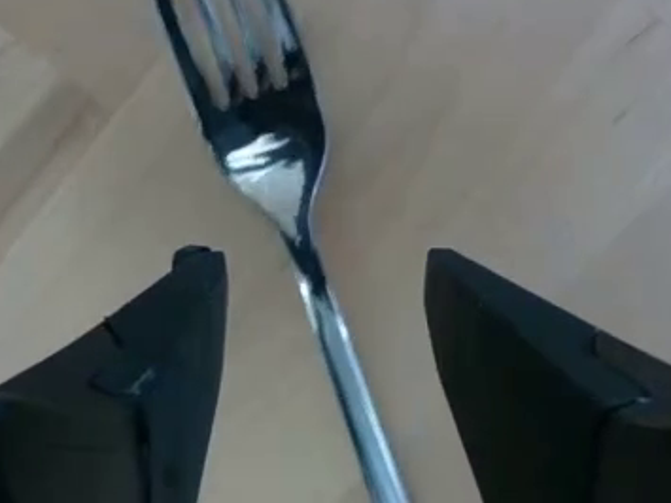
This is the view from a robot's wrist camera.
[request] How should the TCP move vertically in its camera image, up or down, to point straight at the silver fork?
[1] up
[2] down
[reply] [1]
